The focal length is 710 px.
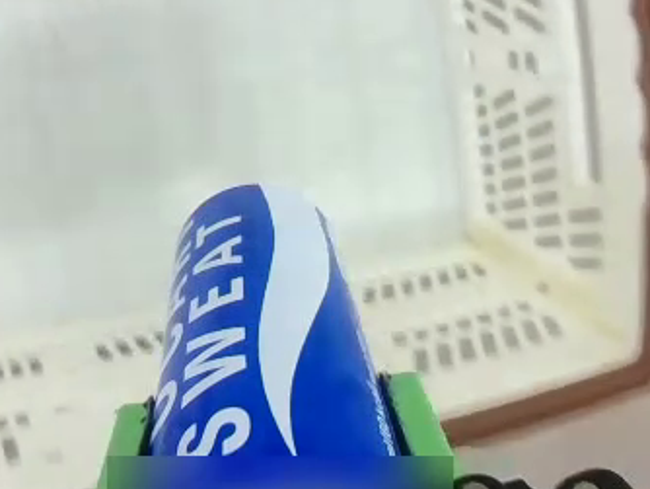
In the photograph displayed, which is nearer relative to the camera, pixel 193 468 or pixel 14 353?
pixel 193 468

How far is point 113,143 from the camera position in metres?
0.397

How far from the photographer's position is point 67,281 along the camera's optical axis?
412 mm

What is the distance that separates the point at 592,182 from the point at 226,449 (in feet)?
0.803

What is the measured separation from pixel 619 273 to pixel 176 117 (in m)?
0.258

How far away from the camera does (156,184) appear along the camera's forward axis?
40.9 cm

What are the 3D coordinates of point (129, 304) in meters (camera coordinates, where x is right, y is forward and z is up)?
(-0.121, 0.425, -0.038)

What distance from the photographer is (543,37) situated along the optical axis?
31.6 cm

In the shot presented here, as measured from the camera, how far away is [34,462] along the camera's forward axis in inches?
10.84

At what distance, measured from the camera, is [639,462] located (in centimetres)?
56.9

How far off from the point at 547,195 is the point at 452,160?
4.21 inches

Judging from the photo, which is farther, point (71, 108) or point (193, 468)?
point (71, 108)

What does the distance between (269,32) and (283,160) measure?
7.7cm

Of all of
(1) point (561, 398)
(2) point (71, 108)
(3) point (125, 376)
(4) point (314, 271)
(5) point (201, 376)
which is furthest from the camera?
(2) point (71, 108)

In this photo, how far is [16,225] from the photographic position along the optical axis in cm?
39.6

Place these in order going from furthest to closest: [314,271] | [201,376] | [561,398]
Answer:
[561,398] > [314,271] > [201,376]

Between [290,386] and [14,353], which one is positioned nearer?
[290,386]

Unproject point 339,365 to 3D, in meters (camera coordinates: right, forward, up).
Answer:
(0.003, 0.125, -0.021)

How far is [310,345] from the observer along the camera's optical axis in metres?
0.127

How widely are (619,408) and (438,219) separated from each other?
9.76 inches

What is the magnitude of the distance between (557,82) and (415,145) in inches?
5.30

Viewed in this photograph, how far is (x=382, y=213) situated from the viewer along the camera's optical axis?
446 millimetres

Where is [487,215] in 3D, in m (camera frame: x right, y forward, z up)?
(0.101, 0.430, 0.018)
